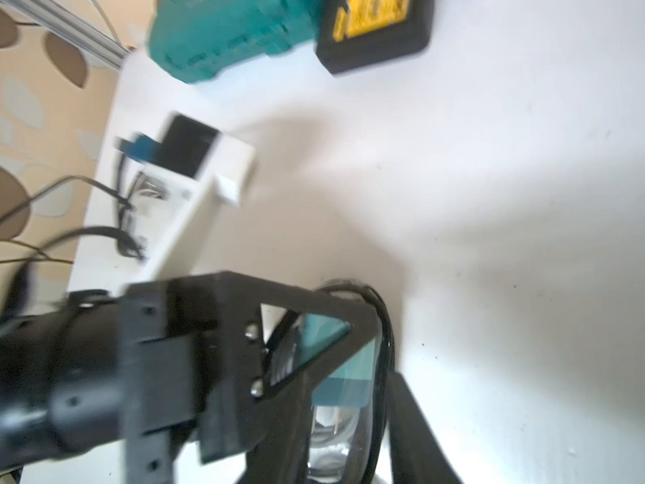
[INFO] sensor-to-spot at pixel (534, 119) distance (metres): 0.142
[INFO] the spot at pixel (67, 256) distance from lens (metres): 0.552
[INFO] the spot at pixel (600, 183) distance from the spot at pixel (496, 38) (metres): 0.105
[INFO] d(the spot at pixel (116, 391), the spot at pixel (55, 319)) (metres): 0.050
